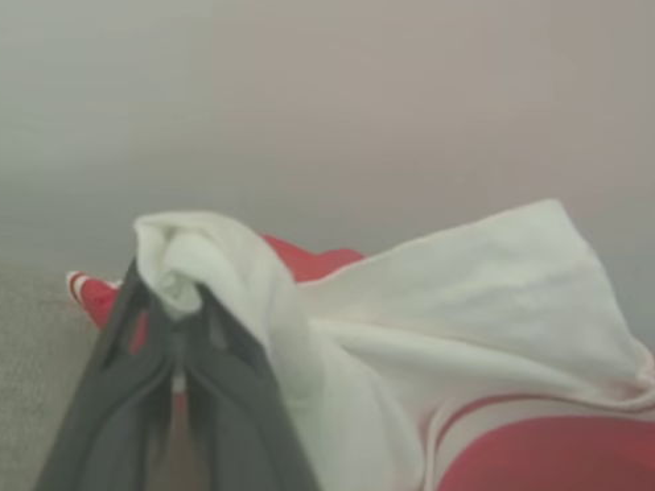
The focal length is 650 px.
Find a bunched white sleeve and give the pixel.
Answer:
(489, 331)

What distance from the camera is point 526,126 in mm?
415

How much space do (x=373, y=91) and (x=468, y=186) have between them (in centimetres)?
9.6

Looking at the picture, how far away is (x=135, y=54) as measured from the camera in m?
0.358

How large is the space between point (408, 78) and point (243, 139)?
0.103 meters

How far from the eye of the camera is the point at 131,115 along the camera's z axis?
38.2cm

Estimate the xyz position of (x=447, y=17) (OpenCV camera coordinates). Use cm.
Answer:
(6.4, -12.4, 36.5)

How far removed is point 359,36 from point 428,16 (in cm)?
3.8

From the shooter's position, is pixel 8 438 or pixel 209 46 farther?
pixel 209 46

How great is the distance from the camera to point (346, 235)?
453 millimetres

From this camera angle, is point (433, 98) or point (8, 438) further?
point (433, 98)

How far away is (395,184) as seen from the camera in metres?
0.431

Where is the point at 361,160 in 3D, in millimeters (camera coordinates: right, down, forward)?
(20, -54, 418)

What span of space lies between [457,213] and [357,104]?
108 mm

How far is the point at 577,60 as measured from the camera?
15.37 inches

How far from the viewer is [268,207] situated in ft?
1.420

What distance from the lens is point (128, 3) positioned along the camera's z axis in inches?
13.32

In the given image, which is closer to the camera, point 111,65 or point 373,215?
point 111,65
